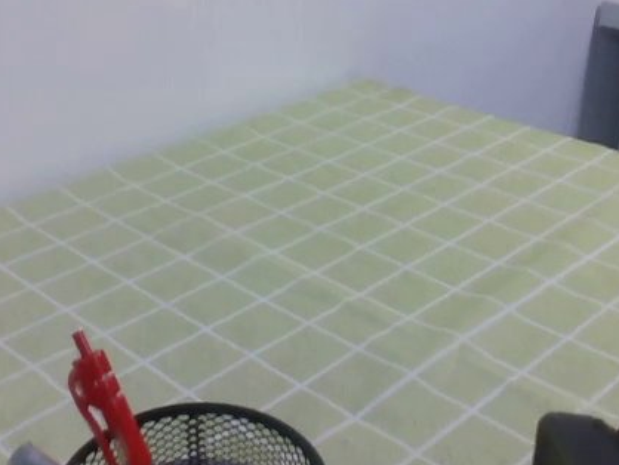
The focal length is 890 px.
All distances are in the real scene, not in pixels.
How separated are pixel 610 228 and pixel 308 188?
223 mm

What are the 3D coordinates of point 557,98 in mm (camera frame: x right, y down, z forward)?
(338, -182, 1270)

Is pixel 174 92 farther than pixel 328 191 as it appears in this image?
Yes

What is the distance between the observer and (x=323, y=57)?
0.903m

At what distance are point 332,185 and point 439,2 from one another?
0.378 meters

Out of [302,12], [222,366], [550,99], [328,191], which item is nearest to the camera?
[222,366]

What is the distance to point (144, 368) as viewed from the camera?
50.2 centimetres

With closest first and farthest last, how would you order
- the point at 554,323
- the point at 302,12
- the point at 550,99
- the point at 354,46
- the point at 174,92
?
the point at 554,323
the point at 174,92
the point at 302,12
the point at 354,46
the point at 550,99

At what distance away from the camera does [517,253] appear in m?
0.619

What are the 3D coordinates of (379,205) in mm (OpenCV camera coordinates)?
(53, -21, 685)

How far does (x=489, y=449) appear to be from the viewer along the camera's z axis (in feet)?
1.467

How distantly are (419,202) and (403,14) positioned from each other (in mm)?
344

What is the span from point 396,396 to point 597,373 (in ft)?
0.371

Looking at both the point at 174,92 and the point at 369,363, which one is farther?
the point at 174,92

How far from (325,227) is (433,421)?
22.1 centimetres

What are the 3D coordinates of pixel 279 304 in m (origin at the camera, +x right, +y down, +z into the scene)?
(-0.019, 0.045, 0.563)

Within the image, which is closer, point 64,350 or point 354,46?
point 64,350

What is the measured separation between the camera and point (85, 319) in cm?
54.6

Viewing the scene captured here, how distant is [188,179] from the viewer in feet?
2.378

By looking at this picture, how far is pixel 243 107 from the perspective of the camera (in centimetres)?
84.7

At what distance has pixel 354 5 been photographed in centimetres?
90.9

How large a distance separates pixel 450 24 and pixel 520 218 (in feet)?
1.407

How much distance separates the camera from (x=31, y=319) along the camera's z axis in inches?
21.49
